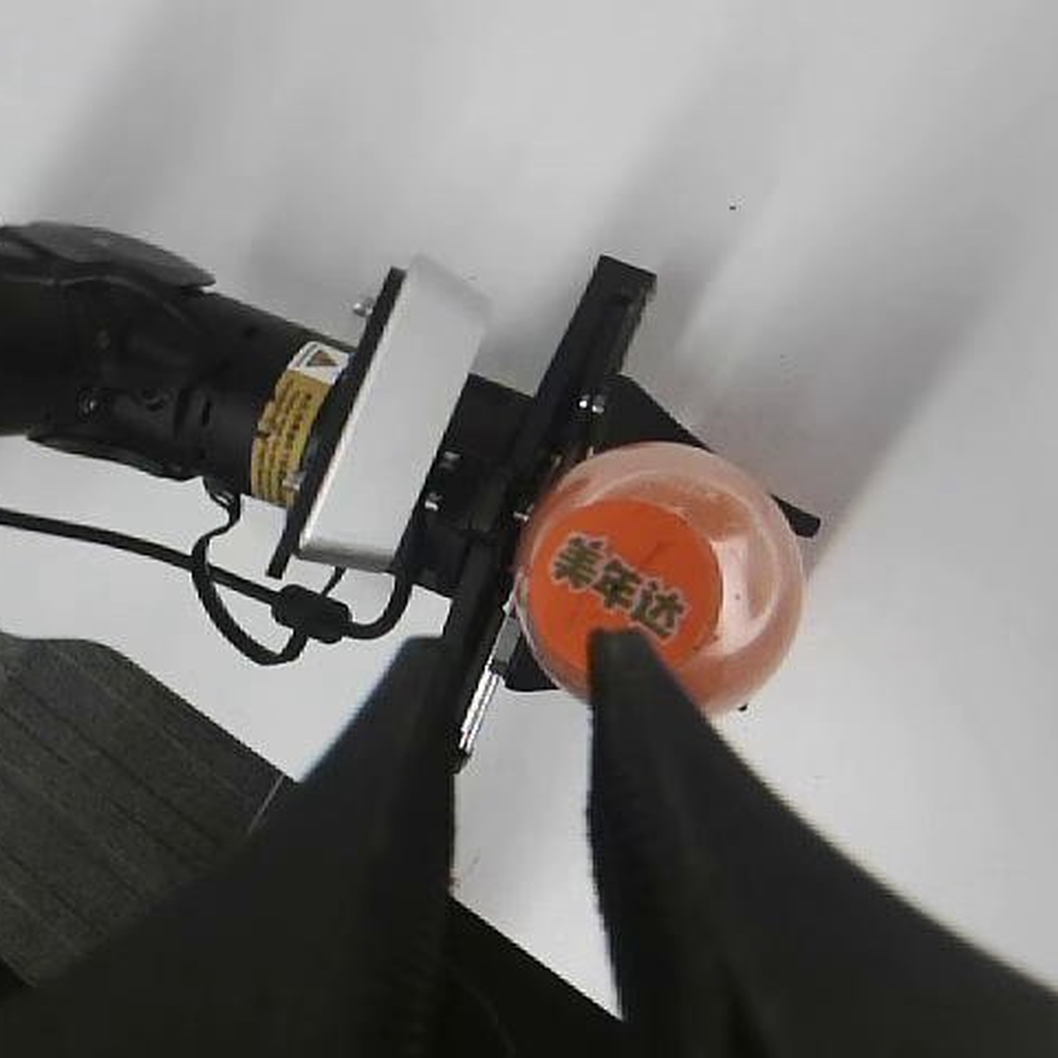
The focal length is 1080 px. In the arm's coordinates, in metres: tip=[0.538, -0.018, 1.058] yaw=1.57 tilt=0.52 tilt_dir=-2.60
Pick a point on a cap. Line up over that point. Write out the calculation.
Cap: at (631, 580)
Where the gripper would land: (611, 653)
Offset right in the image ≈ 0.003 m
Offset up in the image ≈ 0.011 m
Image right, in the arm's axes = (cos(yaw), sin(yaw)) = (cos(1.57), sin(1.57)) = (0.001, 1.000)
Image up, in the arm's axes = (-sin(yaw), cos(yaw)) = (-1.000, 0.001)
Move = offset right × image right + offset up × image up = 0.003 × (0.001, 1.000) + 0.011 × (-1.000, 0.001) = (-0.011, 0.003) m
Goal = tip + move = (0.538, -0.018) + (-0.011, 0.003) = (0.527, -0.015) m
Distance to move = √((-0.011)² + 0.003²) = 0.011 m
Lined up already (within 0.02 m)? 0.011 < 0.02, so yes
